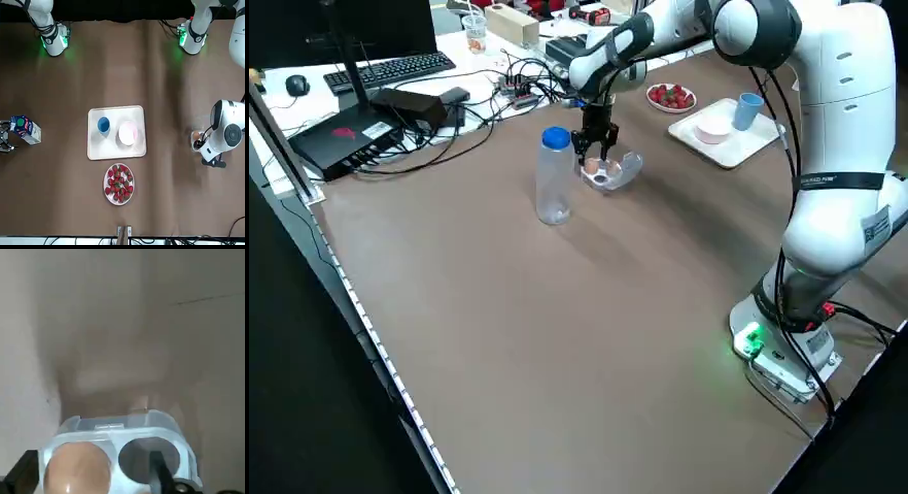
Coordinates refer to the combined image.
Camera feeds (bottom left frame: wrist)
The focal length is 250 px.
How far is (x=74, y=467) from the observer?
5.07 inches

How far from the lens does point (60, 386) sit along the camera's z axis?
186 mm

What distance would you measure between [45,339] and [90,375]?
4.2cm

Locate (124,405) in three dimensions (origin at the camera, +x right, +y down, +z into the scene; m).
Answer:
(0.001, 0.026, 0.188)

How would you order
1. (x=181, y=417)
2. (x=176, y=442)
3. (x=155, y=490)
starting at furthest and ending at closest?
(x=181, y=417)
(x=176, y=442)
(x=155, y=490)

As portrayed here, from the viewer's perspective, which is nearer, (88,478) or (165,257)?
(88,478)

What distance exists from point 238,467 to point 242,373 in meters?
0.077

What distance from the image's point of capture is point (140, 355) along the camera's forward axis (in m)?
0.178

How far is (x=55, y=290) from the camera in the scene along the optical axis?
16.9 cm

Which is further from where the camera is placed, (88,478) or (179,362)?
(179,362)

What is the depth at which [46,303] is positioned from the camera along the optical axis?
0.561 feet

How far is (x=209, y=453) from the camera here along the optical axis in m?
0.194

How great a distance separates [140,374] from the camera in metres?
0.181

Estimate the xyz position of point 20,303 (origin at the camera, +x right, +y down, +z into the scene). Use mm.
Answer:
(-72, -48, 172)

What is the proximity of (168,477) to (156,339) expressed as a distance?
93 millimetres

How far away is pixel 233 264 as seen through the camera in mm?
161

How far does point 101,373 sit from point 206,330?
0.257ft
